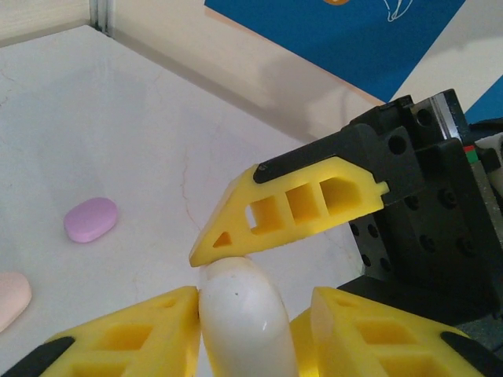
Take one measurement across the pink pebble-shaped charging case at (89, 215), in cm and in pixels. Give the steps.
Actual size: about 4.4 cm
Opposite edges: (83, 203), (99, 236)
Size in pixels = sqrt((99 - 83)^2 + (236 - 203)^2) = 37 px
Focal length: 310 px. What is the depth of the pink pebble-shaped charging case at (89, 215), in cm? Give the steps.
Depth = focal length * actual size / size in pixels = 310 * 4.4 / 37 = 36.9 cm
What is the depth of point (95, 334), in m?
0.069
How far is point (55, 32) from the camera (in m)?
0.627
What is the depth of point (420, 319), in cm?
6.9
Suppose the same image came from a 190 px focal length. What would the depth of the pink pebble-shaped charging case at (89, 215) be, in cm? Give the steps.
Depth = focal length * actual size / size in pixels = 190 * 4.4 / 37 = 22.6 cm
